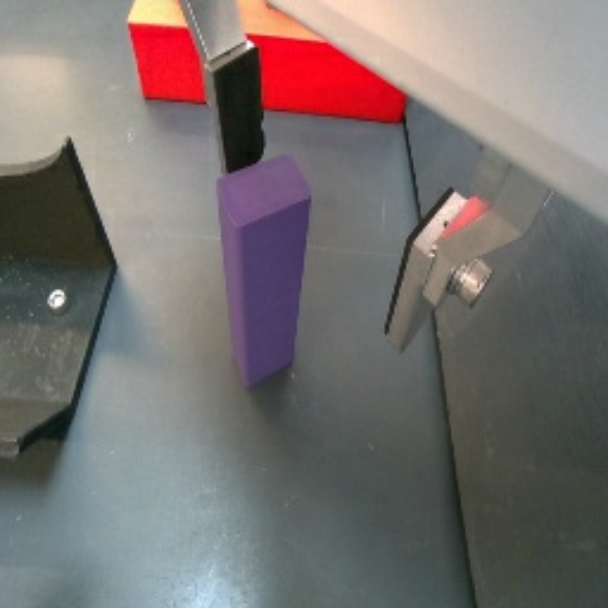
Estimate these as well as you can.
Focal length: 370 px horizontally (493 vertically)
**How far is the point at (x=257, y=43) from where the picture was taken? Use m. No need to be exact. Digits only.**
0.29

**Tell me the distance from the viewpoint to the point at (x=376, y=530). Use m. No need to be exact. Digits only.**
0.19

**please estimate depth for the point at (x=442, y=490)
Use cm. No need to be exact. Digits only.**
20

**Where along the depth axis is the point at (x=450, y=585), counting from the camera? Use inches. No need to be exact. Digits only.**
7

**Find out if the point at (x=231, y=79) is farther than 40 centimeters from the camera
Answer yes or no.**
No.

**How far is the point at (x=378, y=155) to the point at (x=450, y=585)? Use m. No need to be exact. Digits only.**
0.24

